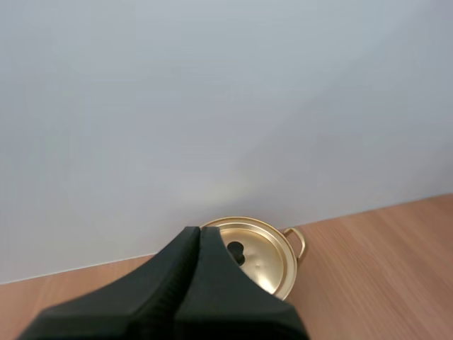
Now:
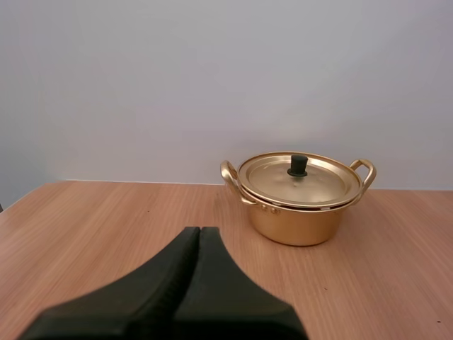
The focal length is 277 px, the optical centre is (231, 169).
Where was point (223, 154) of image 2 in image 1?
[158, 225]
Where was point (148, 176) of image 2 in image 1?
[80, 258]
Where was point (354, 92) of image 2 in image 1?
[281, 152]
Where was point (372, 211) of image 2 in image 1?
[308, 258]
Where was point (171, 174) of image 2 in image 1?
[106, 252]
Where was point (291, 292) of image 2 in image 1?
out of view
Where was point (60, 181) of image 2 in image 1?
out of view
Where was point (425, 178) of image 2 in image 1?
[350, 206]
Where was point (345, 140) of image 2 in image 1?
[278, 192]
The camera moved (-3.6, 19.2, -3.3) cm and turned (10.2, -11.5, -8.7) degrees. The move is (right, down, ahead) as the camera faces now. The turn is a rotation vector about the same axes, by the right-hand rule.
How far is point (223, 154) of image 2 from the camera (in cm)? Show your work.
Match in image 1: (158, 225)
Lens distortion: small
With the camera's turn undone = (158, 225) rotated by (-10.2, 11.5, 8.7) degrees = (202, 268)
Shift in y = 268 − 154 = 114 px
Pixels from centre = 268 − 169 = 99 px
Depth = (focal length × move down − pixels from centre × move ahead) / shift = (277 × 19.2 − 99 × (-3.3)) / 114 = (5318.4 − (-326.7)) / 114 = 5645.1 / 114 = 49.5 cm
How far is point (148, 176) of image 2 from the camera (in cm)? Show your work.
Match in image 1: (80, 258)
Lens distortion: small
With the camera's turn undone = (80, 258) rotated by (-10.2, 11.5, 8.7) degrees = (124, 285)
Shift in y = 285 − 176 = 109 px
Pixels from centre = 285 − 169 = 116 px
Depth = (focal length × move down − pixels from centre × move ahead) / shift = (277 × 19.2 − 116 × (-3.3)) / 109 = (5318.4 − (-382.8)) / 109 = 5701.2 / 109 = 52.3 cm
